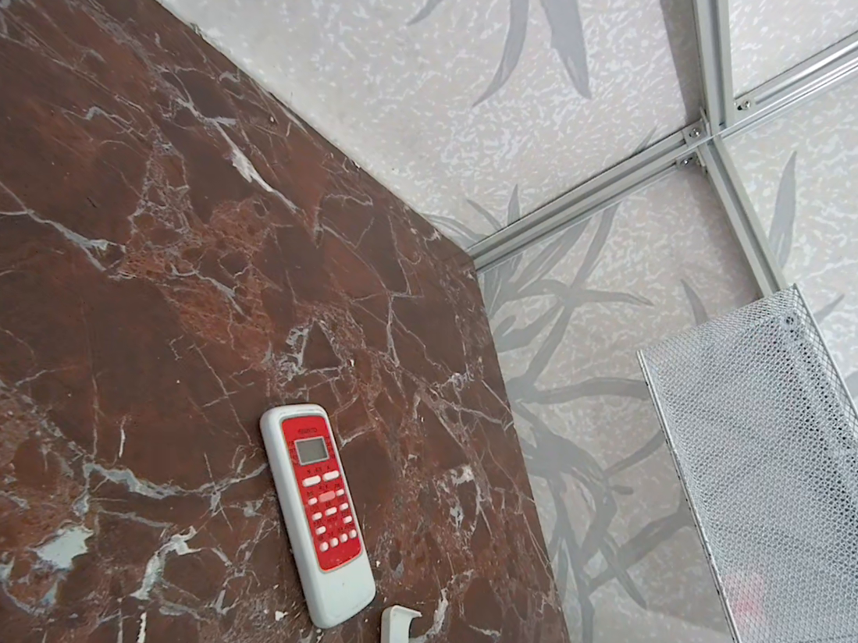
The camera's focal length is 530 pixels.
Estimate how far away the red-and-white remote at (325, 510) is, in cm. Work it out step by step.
Actual span ≈ 4.6 cm
Endpoints: (285, 522), (350, 504)
Span in the image = √((350 − 285)² + (522 − 504)²) = 67 px
Distance from the camera = focal length × actual span ÷ span in the image = 530 × 4.6 ÷ 67 = 36.4 cm
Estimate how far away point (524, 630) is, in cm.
57.0
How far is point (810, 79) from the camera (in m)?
0.663
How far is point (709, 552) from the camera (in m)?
0.570
